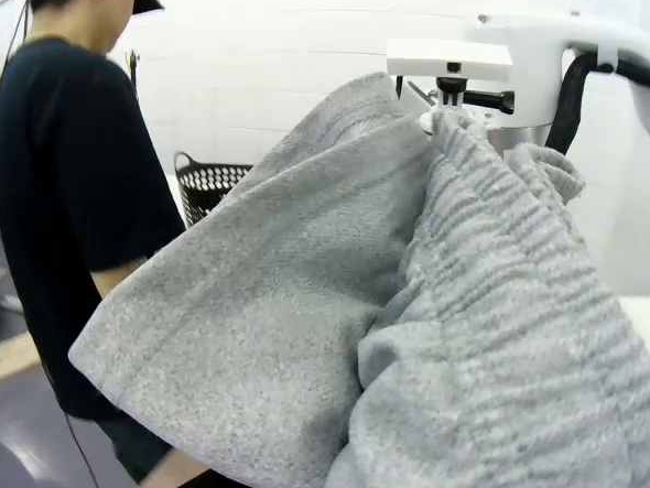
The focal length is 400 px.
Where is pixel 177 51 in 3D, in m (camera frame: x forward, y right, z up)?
(1.871, -0.783, 1.044)

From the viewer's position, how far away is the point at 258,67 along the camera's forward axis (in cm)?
177.3

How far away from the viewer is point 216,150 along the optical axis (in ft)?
6.624

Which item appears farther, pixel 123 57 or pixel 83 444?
pixel 123 57

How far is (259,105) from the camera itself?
1843 mm

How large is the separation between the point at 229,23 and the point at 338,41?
0.577 meters

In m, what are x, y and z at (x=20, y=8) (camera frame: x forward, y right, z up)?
(2.052, -2.388, 1.901)

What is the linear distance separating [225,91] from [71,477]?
190.3 cm

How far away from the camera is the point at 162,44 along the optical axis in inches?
74.23

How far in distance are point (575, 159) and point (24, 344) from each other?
9.626ft

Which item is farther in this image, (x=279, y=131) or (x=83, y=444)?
(x=279, y=131)

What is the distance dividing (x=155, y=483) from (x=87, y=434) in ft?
4.227

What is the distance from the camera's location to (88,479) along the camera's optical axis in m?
1.145

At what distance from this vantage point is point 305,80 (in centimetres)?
172.4

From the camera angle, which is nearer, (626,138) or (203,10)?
(626,138)

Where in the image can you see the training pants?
(327, 315)

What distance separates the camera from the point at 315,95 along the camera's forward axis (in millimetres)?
1735

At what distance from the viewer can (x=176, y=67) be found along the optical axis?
1912mm
